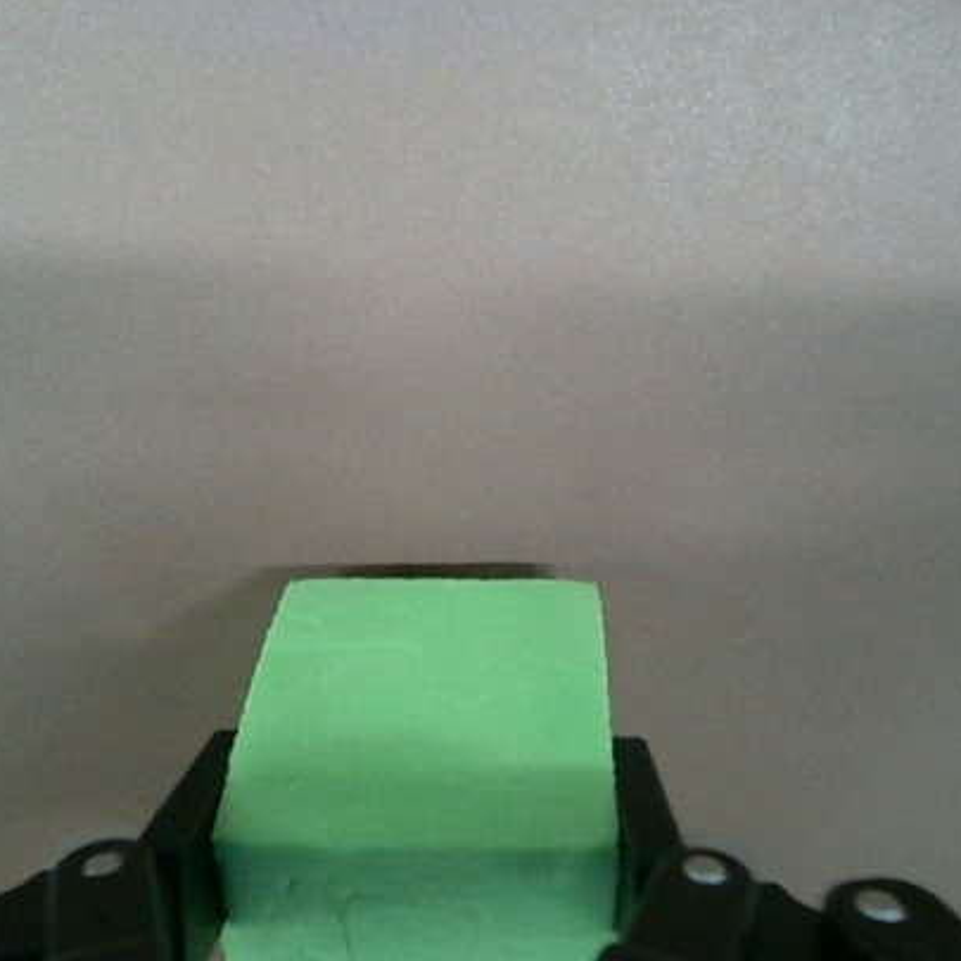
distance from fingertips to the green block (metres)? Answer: 0.038m
